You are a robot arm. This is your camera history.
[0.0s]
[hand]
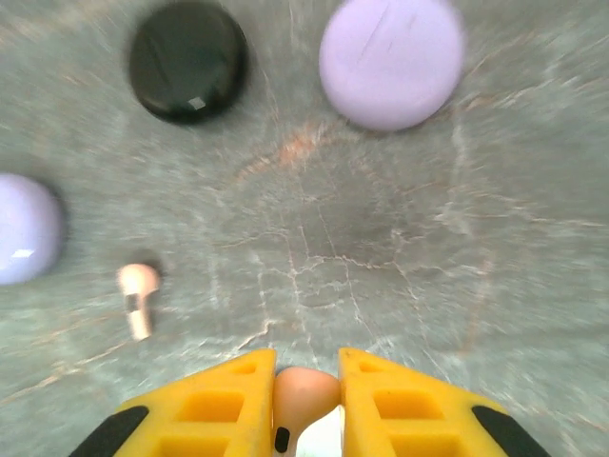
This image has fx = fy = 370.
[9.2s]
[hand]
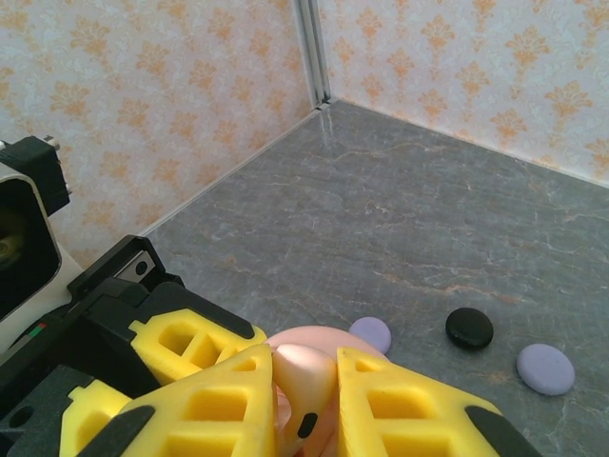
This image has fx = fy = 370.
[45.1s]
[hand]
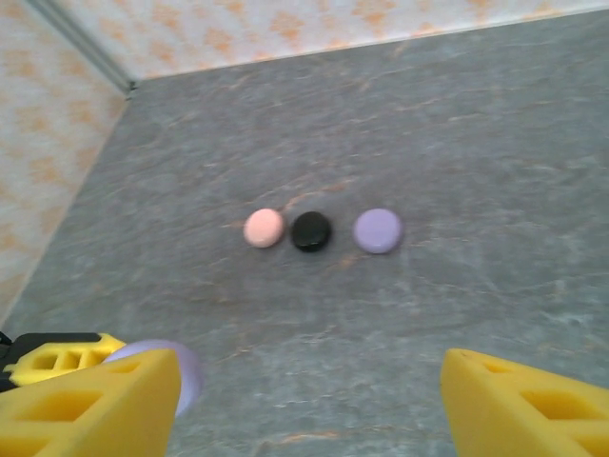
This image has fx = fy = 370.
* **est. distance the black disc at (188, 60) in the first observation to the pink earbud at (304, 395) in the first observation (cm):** 12.1
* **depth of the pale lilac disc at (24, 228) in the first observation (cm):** 15.4
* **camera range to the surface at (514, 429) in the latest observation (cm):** 6.2
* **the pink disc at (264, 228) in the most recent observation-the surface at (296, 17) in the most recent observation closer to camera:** pink disc at (264, 228) in the most recent observation
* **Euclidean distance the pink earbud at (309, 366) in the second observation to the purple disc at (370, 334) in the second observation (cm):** 35.9
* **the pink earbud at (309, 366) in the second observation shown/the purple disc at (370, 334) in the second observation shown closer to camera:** pink earbud
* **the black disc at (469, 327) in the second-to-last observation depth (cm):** 40.7
